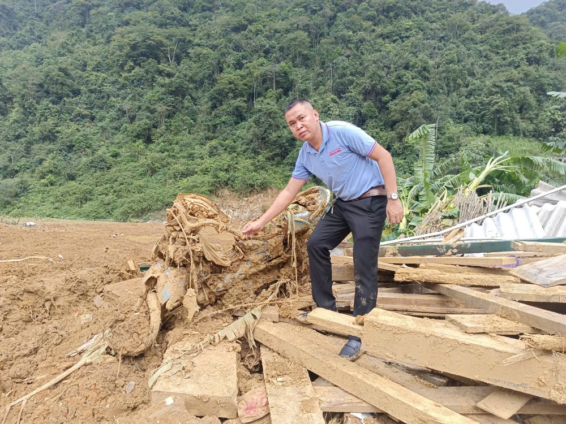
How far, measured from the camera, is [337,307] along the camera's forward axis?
9.74 ft

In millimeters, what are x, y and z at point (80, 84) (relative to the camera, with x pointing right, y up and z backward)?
(-19897, 12550, -34781)

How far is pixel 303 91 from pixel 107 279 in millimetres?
28703

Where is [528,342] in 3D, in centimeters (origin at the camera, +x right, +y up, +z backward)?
(106, -56, -152)

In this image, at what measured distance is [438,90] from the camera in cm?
2916

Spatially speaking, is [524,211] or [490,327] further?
[524,211]

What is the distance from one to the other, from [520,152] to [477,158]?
529 cm

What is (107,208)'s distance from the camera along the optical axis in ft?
69.4

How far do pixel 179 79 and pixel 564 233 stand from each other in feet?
104

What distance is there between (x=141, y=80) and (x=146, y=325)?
119 ft

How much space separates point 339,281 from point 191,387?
70.5 inches

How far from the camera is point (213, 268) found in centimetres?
308

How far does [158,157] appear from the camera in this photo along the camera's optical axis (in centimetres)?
2547

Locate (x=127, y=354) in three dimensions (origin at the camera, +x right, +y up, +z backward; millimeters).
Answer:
(-1153, -1061, -2625)

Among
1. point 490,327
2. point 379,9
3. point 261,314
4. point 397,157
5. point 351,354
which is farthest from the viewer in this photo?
point 379,9

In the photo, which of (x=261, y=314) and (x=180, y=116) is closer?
(x=261, y=314)

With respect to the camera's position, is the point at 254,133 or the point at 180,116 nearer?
the point at 254,133

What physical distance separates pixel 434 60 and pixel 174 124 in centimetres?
2350

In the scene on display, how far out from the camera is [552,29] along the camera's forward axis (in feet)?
149

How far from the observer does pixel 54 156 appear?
1078 inches

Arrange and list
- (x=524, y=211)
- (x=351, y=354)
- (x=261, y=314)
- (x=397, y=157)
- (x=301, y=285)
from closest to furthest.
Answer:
(x=351, y=354) < (x=261, y=314) < (x=301, y=285) < (x=524, y=211) < (x=397, y=157)

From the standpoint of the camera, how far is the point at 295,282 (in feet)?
10.8

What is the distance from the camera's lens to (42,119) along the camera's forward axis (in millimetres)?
30906
